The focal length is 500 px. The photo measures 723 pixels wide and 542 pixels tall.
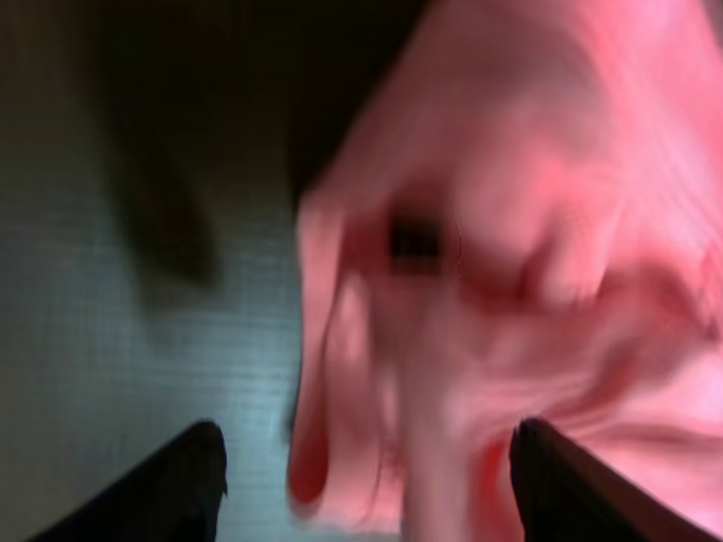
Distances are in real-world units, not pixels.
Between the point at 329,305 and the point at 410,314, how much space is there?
0.061ft

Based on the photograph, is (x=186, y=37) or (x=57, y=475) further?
(x=57, y=475)

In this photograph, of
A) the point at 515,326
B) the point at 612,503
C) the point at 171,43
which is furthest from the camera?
the point at 515,326

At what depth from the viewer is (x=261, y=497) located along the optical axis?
14.5 centimetres

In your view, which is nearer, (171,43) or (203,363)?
(171,43)

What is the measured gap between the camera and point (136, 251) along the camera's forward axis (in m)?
0.113

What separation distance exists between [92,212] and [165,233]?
1.5cm

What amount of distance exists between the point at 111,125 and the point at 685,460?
172mm

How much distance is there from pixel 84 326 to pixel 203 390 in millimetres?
32

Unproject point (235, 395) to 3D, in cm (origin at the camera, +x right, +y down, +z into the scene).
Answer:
(-3.3, 3.3, 13.1)

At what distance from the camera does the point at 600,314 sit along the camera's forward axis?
125 mm

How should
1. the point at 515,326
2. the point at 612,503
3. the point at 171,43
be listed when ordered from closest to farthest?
the point at 612,503 → the point at 171,43 → the point at 515,326

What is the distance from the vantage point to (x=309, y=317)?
4.68 inches

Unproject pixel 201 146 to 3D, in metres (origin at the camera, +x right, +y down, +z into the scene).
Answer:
(-0.035, -0.027, 0.108)

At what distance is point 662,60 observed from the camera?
0.357ft

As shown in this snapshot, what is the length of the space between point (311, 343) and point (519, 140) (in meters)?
0.067

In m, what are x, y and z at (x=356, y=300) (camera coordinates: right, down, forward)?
(-0.001, 0.007, 0.112)

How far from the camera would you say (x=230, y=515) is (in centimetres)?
14.5

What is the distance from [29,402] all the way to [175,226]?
0.187 feet

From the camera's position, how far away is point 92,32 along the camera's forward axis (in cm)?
9.6

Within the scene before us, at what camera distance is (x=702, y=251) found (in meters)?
0.134

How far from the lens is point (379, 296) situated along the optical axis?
4.35 inches

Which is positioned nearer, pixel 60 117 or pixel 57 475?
pixel 60 117
